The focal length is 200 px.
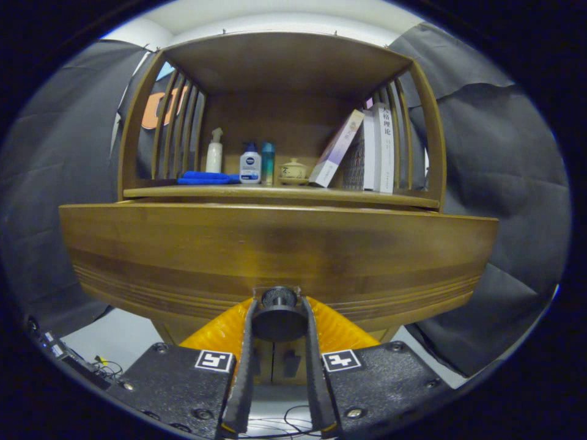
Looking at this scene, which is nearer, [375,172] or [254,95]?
[375,172]

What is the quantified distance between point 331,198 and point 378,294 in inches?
6.04

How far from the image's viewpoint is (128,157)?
8.82 inches

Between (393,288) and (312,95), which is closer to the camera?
(393,288)

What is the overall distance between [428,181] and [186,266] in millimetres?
385

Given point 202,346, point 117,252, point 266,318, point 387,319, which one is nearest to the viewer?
point 202,346

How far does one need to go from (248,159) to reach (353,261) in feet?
1.553

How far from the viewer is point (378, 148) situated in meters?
0.410

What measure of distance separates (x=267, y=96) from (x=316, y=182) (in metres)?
0.408

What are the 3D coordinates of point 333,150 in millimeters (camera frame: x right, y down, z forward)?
(90, -178, 406)

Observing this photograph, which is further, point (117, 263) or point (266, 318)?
point (117, 263)

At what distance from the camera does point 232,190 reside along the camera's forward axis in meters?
0.244

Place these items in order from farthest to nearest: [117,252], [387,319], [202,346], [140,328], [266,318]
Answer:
[140,328], [387,319], [117,252], [266,318], [202,346]

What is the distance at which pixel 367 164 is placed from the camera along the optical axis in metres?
0.431

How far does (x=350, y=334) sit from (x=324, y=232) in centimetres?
7.9

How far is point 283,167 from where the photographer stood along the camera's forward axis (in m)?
0.512

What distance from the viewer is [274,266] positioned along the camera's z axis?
14.1 centimetres

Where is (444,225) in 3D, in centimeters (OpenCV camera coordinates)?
(14.2, 0.6, 14.2)

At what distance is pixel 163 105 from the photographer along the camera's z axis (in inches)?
11.19

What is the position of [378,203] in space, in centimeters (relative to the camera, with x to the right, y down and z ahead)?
(12.5, -2.7, 27.1)

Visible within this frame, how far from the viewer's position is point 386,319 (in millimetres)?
161

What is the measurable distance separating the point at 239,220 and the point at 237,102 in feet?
1.998

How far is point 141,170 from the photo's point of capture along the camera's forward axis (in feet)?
2.537
